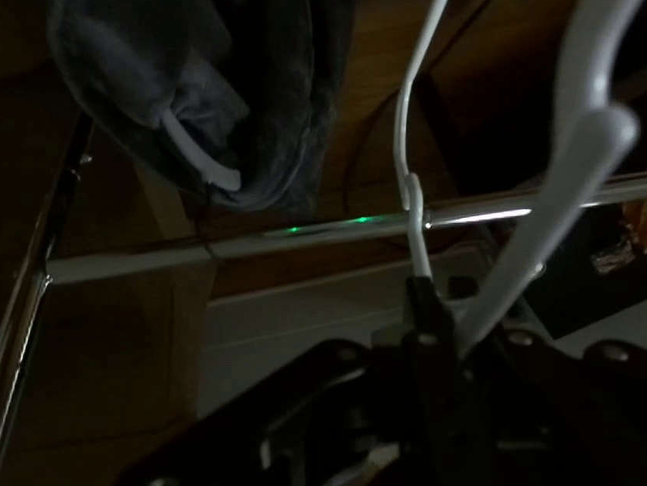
What's the camera's distance to the spot at pixel (624, 223)?
~102.3 centimeters
Please report the distance between the lens and the spot at pixel (282, 118).
~58.5 centimeters
the spot at pixel (189, 90) or the spot at pixel (427, 163) nearer to camera
the spot at pixel (189, 90)
Do you think the spot at pixel (273, 91) or the spot at pixel (275, 286) is closer to the camera?
the spot at pixel (273, 91)
distance camera the spot at pixel (343, 191)
~149.4 centimeters
Tell me how far it is between the spot at pixel (624, 223) and the spot at pixel (282, 118).
~74.0 centimeters
